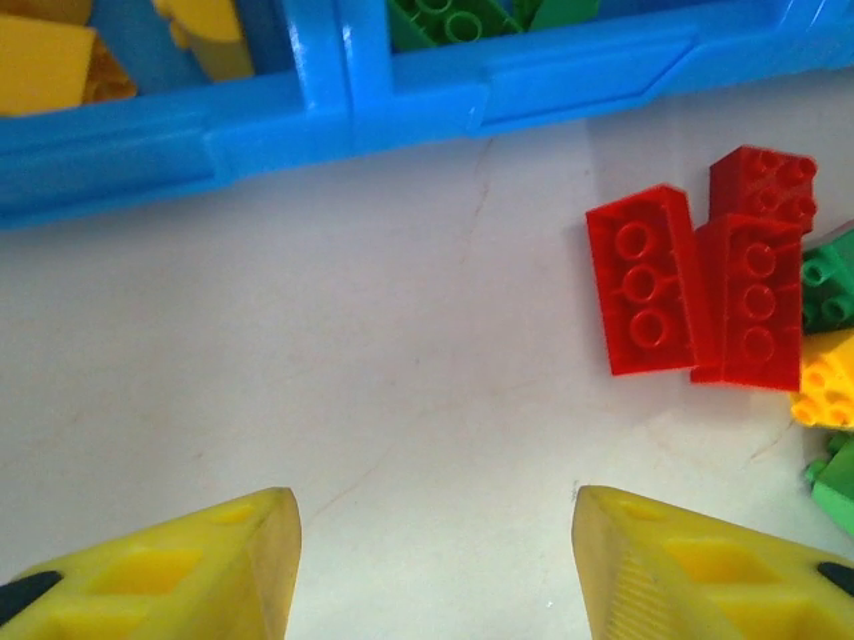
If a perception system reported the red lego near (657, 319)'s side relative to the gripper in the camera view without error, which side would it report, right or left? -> right
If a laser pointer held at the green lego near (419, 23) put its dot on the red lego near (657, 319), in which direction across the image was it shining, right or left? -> right
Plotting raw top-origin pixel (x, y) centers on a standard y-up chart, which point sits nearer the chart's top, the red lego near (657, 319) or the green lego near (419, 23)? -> the red lego
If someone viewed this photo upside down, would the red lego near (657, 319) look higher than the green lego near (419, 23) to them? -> yes
